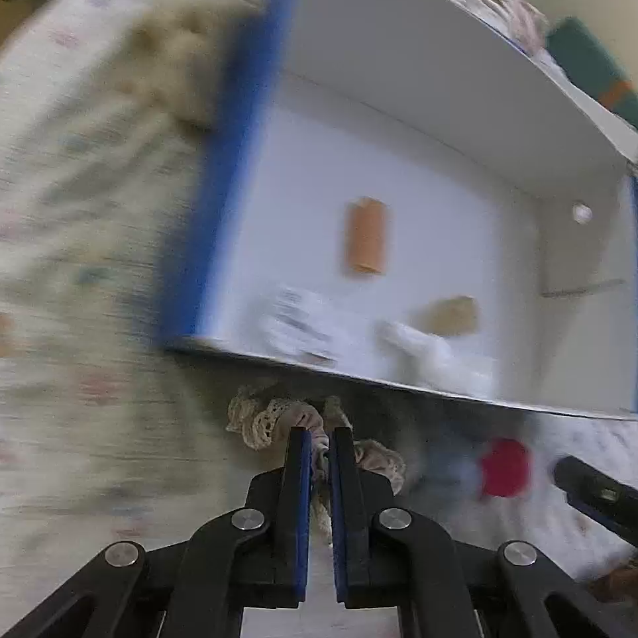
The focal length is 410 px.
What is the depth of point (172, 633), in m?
0.05
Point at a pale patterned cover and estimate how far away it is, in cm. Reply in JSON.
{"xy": [24, 277], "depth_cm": 17.9}
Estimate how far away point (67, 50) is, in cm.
21.1
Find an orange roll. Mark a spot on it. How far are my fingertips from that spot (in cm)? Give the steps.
Where the fingertips would meet: pixel (317, 437), depth ≈ 13.1 cm
Orange roll: pixel (367, 236), depth ≈ 26.6 cm
Ahead = object depth - fingertip depth = 26.6 - 13.1 = 13.5 cm
Right of the fingertips ≈ 3.3 cm
Down from the fingertips ≈ -9.8 cm
Straight-line distance = √(ahead² + right² + down²) = √(13.5² + 3.3² + (-9.8)²) = 17.0 cm
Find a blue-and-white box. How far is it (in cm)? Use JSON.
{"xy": [216, 198], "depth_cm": 12.3}
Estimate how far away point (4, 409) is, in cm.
15.6
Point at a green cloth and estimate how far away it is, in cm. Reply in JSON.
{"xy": [604, 73], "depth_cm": 93.5}
